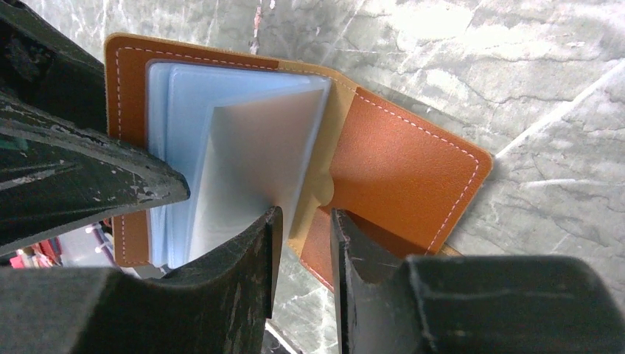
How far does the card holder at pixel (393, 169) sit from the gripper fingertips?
~0.046 m
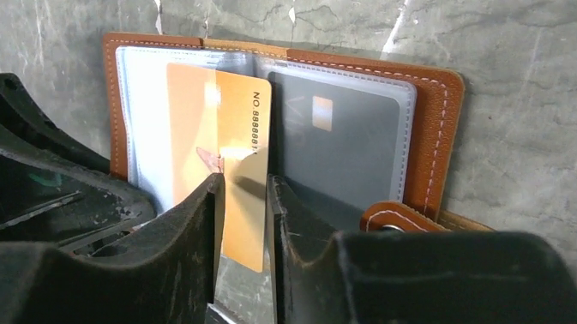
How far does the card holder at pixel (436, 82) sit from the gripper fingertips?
~0.080 m
